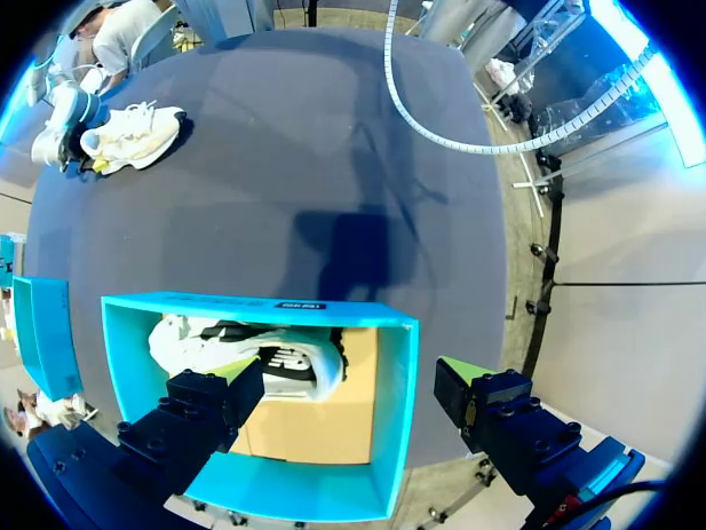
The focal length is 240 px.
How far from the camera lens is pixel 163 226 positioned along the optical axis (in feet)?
1.05

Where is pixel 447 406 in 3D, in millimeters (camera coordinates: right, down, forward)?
(40, 59, 83)

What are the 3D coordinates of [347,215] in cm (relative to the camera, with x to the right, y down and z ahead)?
(-0.8, -7.2, 35.1)

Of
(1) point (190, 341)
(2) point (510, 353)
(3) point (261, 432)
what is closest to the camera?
(1) point (190, 341)

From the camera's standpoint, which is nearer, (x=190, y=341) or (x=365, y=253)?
(x=190, y=341)

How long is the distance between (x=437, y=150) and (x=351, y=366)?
1.259 ft

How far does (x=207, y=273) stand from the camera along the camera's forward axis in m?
0.32

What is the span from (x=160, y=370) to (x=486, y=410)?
444mm

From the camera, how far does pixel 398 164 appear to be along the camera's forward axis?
0.36 metres

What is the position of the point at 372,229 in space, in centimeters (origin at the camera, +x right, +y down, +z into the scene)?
(2.9, -5.2, 35.3)

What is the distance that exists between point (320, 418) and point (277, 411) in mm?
69

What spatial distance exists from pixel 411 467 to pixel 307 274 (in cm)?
41.7

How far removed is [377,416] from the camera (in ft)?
1.03

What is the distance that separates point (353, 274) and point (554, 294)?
1.48 metres

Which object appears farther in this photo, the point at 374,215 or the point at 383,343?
the point at 374,215

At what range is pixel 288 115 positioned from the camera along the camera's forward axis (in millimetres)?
352

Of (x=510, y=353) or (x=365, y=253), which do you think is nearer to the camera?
(x=365, y=253)

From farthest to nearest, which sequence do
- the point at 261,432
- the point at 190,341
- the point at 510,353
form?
the point at 510,353, the point at 261,432, the point at 190,341

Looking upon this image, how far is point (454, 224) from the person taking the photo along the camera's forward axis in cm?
36.8

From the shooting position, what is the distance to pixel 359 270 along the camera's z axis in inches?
13.69

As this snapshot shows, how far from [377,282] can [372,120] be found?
275mm

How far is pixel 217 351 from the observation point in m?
0.24

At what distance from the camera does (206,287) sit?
32.2 cm
